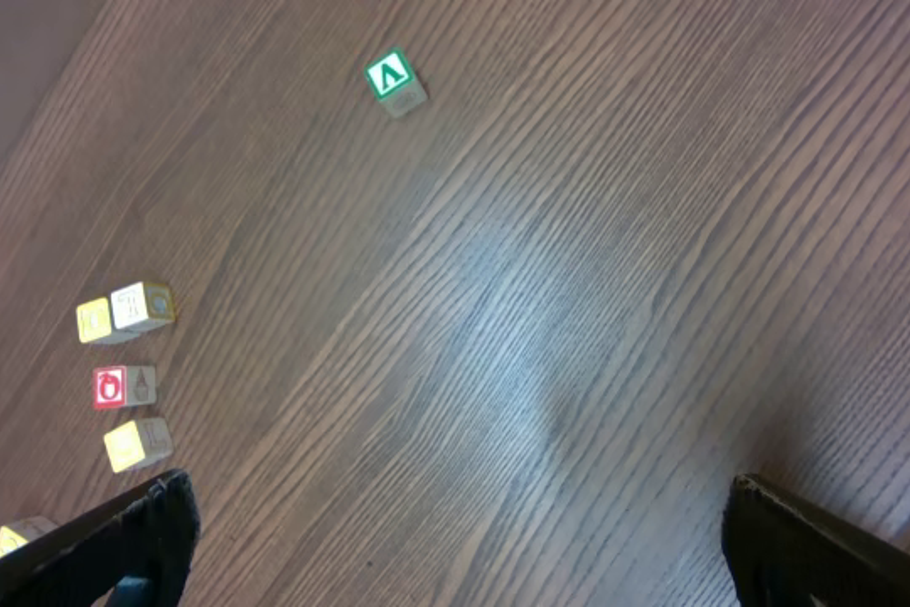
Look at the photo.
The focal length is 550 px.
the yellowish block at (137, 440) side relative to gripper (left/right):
left
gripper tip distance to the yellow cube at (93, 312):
0.432 m
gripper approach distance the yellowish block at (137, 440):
0.246 m
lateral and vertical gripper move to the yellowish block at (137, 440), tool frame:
left by 0.236 m / down by 0.187 m
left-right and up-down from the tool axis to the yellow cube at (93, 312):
left by 0.284 m / down by 0.112 m
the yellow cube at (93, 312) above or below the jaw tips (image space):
above
